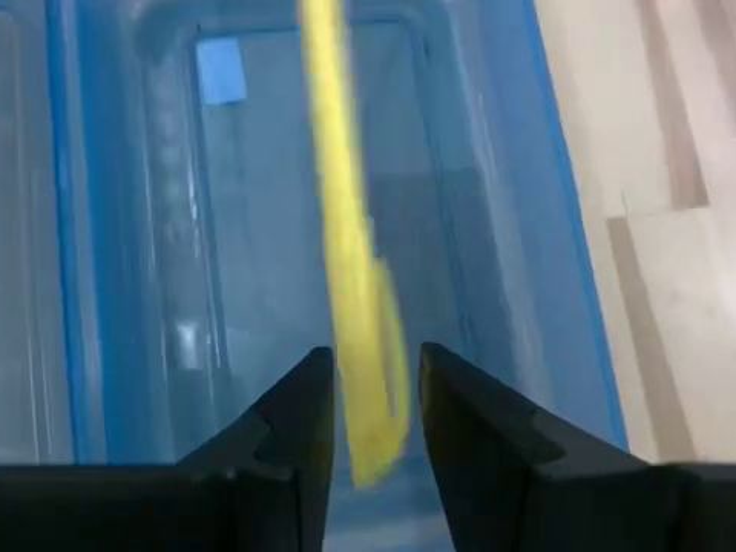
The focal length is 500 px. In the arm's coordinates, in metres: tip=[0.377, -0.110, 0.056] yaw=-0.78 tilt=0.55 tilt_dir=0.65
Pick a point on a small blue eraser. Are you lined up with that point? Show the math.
Small blue eraser: at (218, 51)
Where the gripper would land: (343, 371)
Offset right in the picture ≈ -0.046 m
Offset up in the picture ≈ 0.118 m
Picture right, in the arm's axes = (cos(yaw), sin(yaw)) = (cos(-0.78), sin(-0.78)) = (0.711, -0.703)
Picture up, in the arm's axes = (-sin(yaw), cos(yaw)) = (0.703, 0.711)
Move = offset right * picture right + offset up * picture up = -0.046 * (0.711, -0.703) + 0.118 * (0.703, 0.711) = (0.050, 0.116) m
Goal = tip + move = (0.377, -0.110) + (0.050, 0.116) = (0.427, 0.006) m
Length of the move = sqrt(0.050^2 + 0.116^2) = 0.126 m
Lined up (within 0.02 m)? 0.126 >= 0.02, so no
